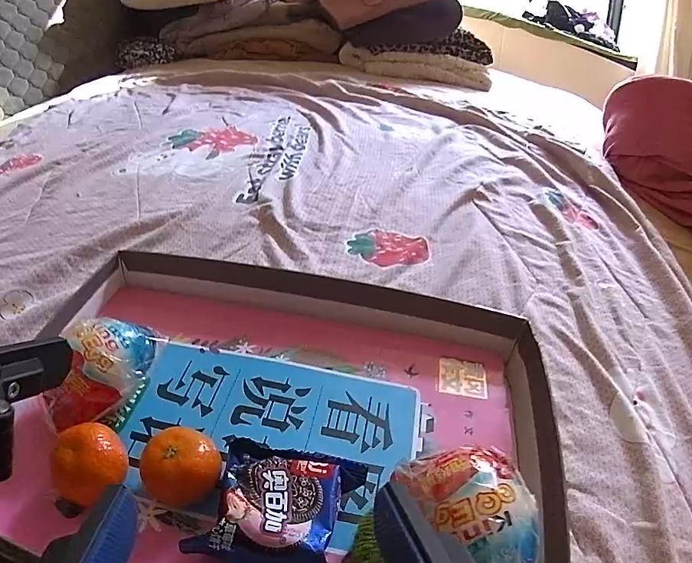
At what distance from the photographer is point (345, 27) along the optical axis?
1039mm

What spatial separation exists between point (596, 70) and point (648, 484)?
2.884 m

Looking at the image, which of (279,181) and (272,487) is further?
(279,181)

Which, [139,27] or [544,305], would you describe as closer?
[544,305]

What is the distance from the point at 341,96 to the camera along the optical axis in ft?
2.538

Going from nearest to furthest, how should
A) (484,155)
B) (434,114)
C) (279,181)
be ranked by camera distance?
(279,181) → (484,155) → (434,114)

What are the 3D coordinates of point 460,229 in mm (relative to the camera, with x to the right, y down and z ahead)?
(114, -54, 459)

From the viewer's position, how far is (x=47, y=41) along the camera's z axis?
0.850m

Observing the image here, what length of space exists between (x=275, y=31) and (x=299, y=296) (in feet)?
3.446

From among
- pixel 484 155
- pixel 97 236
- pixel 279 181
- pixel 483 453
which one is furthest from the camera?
pixel 484 155

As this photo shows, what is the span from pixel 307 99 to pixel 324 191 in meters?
0.333

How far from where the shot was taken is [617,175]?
28.12 inches

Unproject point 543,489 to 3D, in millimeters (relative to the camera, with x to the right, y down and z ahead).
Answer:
(109, 102, 215)

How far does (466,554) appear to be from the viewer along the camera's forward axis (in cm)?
8.4

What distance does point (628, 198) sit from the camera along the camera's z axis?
55.9cm

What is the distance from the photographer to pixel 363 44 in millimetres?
1078

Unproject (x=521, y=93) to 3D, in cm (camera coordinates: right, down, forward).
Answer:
(50.4, -53.9, 118.6)

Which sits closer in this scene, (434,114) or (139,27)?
(434,114)

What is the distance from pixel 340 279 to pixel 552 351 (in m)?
0.171

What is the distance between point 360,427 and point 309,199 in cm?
27.2

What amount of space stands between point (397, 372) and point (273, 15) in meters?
1.147

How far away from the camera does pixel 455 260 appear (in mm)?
415

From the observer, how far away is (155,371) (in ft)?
0.886
